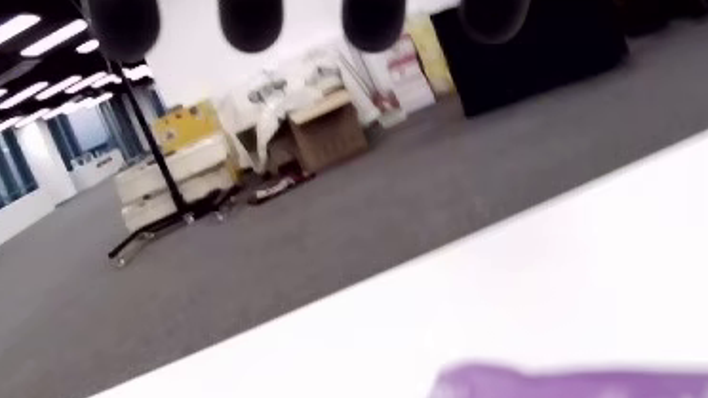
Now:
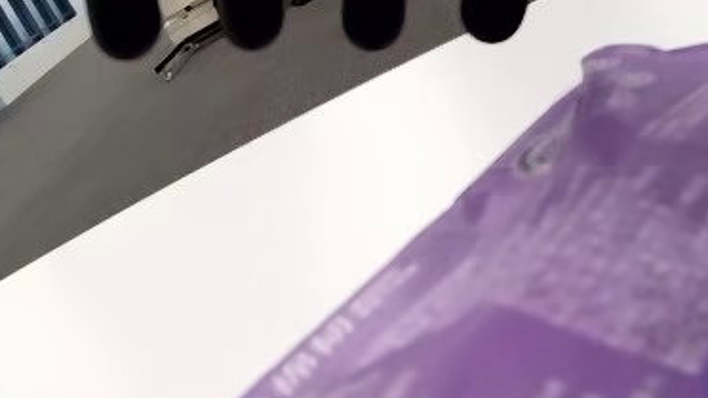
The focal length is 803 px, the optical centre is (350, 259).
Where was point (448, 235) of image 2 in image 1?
out of view
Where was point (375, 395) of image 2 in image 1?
out of view
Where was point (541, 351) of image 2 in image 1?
out of view
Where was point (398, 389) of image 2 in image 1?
out of view
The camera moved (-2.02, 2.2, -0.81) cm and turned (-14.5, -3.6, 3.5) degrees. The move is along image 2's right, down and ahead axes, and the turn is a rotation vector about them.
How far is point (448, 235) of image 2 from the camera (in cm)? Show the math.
Same point in image 1: out of view, so can't triangulate
Estimated depth ≈ 12.2 cm
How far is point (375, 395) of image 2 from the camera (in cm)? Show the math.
Same point in image 1: out of view, so can't triangulate
Estimated depth ≈ 8.2 cm
